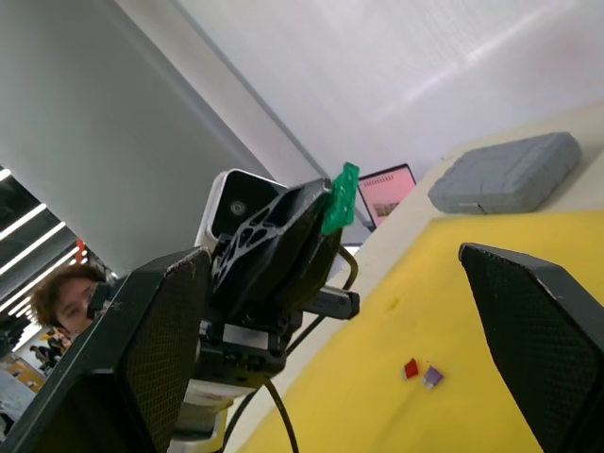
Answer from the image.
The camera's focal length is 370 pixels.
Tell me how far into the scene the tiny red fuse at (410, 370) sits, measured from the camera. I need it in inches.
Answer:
~14.6 in.
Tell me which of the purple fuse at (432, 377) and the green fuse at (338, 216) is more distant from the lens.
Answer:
The purple fuse.
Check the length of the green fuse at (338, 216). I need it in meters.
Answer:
~0.021 m.
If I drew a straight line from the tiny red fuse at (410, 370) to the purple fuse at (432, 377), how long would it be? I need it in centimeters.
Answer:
~3.2 cm.
